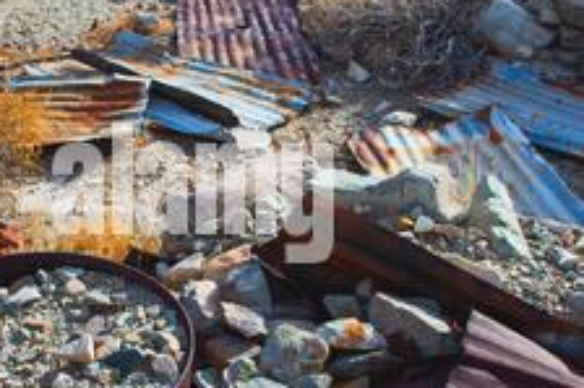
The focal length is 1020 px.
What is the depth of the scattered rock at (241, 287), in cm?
334.6
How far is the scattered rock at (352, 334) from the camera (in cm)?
308.8
